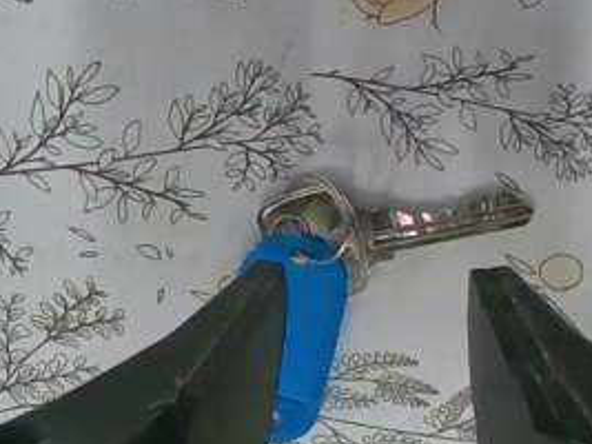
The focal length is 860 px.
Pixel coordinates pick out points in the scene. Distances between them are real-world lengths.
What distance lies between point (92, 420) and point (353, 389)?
105 mm

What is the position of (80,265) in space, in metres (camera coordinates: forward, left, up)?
(0.183, 0.044, -0.009)

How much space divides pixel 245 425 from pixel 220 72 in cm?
7.6

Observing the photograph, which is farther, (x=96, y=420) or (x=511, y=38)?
(x=511, y=38)

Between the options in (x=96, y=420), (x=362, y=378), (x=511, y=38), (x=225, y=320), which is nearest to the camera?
(x=96, y=420)

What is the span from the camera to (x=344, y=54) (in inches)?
6.27

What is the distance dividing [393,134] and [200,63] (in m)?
0.039

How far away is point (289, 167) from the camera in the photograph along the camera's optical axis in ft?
0.553

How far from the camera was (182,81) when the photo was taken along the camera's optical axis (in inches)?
6.55

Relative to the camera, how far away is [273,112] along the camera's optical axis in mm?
165

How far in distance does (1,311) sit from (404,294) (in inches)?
3.36

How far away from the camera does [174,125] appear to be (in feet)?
0.557

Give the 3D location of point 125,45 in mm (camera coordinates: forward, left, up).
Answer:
(166, 32, 33)

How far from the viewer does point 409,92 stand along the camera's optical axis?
0.523 ft

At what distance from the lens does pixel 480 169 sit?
0.532 ft

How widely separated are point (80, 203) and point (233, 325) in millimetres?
75

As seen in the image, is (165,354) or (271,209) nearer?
(165,354)

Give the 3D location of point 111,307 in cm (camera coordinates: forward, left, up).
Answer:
(18.6, 3.8, -1.8)

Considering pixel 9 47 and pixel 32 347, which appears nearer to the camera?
pixel 9 47

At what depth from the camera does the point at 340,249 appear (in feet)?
0.560

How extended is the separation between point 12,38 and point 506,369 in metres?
0.115

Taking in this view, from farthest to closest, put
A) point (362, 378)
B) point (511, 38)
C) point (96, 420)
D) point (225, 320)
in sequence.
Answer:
point (362, 378), point (511, 38), point (225, 320), point (96, 420)

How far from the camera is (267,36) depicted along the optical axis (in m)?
0.161
